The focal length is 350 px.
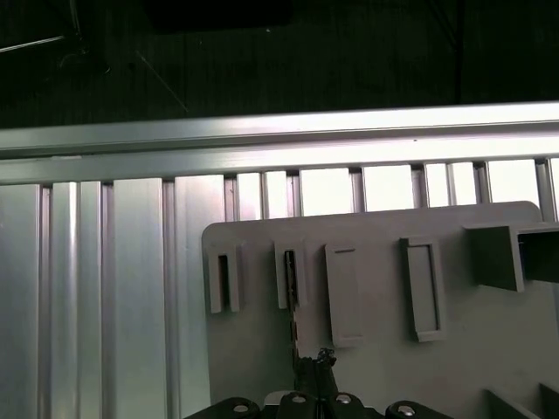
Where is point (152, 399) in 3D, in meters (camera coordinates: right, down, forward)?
(-0.078, 0.114, 0.209)

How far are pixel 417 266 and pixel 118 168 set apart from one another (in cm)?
19.2

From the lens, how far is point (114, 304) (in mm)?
212

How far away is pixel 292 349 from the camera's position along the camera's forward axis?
0.204m

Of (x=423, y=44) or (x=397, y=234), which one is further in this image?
(x=423, y=44)

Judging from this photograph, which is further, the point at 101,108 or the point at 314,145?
the point at 101,108

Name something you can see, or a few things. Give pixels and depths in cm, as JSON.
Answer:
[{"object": "tray", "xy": [489, 349], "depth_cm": 20.4}]

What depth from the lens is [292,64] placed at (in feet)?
3.431

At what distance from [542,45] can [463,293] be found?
122.2cm

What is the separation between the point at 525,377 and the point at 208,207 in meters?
0.216

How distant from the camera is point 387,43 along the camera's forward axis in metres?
1.049

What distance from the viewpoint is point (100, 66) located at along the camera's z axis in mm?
1053

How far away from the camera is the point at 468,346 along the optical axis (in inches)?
8.04

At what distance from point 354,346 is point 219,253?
97mm

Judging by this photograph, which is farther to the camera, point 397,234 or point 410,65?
point 410,65

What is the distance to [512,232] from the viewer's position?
6.72 inches

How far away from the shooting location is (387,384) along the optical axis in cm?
20.3

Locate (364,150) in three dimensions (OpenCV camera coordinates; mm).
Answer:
(54, -40, 220)
